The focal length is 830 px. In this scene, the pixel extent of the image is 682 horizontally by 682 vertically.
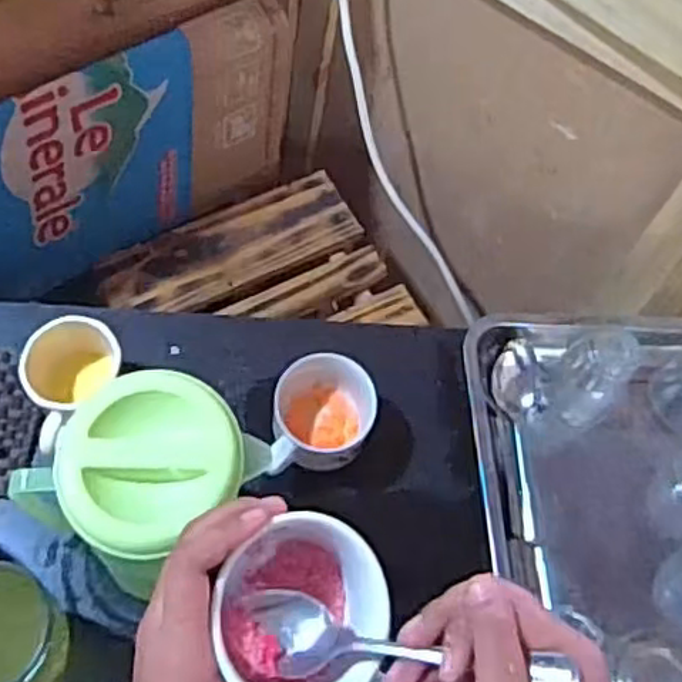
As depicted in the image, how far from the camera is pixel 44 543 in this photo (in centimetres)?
67.5

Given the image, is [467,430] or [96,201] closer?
[467,430]

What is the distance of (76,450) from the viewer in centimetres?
50.3

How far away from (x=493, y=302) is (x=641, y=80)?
15.97 inches

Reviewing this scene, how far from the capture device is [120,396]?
0.515 m

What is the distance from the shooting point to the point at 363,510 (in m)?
0.729

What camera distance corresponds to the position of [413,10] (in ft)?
2.862

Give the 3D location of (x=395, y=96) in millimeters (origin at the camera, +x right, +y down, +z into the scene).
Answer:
(65, -302, 980)

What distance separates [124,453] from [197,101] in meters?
0.471

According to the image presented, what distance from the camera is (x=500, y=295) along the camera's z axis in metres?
1.078

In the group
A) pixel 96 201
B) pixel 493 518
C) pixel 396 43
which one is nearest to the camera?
pixel 493 518

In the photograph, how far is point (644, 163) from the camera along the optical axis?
0.807 m

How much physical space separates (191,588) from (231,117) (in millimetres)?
642

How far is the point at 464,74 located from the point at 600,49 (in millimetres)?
183

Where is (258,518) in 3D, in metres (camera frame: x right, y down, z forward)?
(-0.041, 0.081, 0.414)

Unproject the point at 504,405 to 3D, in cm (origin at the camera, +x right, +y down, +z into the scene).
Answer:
(14.1, 5.0, 75.6)

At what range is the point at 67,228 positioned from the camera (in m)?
0.838

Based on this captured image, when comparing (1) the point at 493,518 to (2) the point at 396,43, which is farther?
(2) the point at 396,43

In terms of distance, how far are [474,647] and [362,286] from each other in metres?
0.617

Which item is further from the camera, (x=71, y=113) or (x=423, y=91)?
(x=423, y=91)

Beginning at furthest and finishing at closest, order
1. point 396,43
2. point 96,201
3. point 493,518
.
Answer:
point 396,43 → point 96,201 → point 493,518

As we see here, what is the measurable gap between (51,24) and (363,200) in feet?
1.678

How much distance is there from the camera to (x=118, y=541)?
0.495 meters
